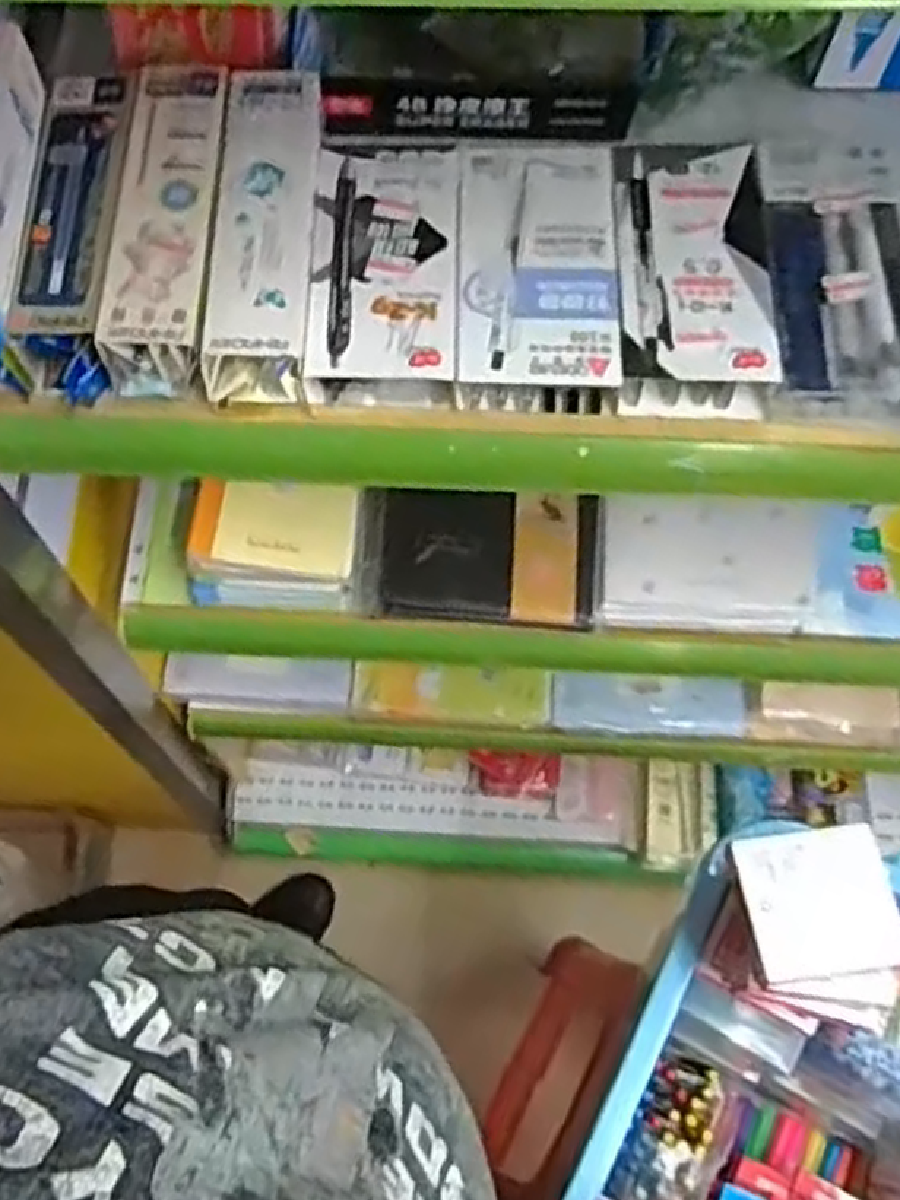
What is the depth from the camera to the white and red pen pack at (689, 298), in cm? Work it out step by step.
Opposite edges: (697, 149), (697, 418)
Actual size parallel to the image plane: about 13.3 cm
Apparent size = 418 - 149 = 269 px
Focal length: about 1090 px
Distance = focal length * actual size / apparent size = 1090 * 13.3 / 269 = 53.9 cm
